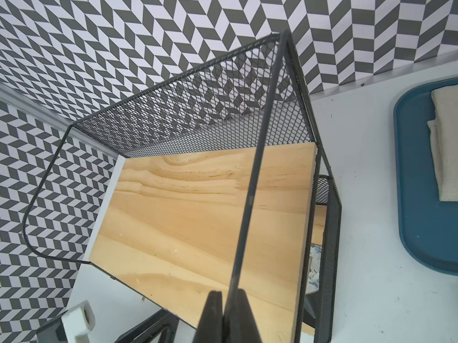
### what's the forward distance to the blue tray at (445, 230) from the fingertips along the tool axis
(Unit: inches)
4.8 in

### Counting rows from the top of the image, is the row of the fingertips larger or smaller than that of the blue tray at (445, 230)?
larger

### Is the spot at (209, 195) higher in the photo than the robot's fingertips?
yes

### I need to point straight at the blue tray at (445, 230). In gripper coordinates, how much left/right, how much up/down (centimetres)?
right: 26.3 cm; down: 6.4 cm

